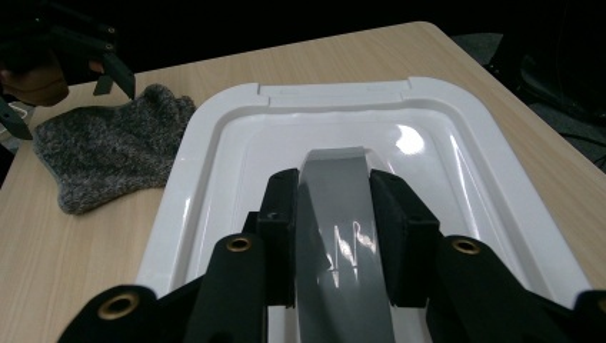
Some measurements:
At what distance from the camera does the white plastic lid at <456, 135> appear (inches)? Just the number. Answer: 6.6
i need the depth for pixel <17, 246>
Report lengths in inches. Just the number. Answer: 11.3
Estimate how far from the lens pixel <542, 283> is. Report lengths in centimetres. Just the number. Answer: 9.1
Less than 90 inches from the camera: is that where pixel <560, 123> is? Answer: Yes.
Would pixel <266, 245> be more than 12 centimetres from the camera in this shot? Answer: No.
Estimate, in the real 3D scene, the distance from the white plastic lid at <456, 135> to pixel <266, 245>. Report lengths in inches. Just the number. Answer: 5.5
